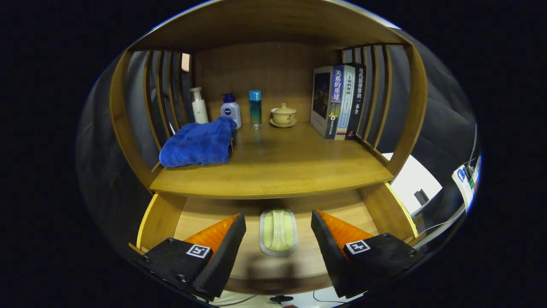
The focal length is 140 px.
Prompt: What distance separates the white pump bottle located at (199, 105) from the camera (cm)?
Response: approximately 36.3 centimetres

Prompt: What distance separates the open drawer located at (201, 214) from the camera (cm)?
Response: approximately 29.9 centimetres

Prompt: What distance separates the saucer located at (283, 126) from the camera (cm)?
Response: approximately 44.1 centimetres

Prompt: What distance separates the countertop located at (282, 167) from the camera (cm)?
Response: approximately 28.0 centimetres

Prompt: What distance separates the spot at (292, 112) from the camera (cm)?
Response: approximately 41.4 centimetres

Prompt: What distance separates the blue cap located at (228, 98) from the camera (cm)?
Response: approximately 37.5 centimetres

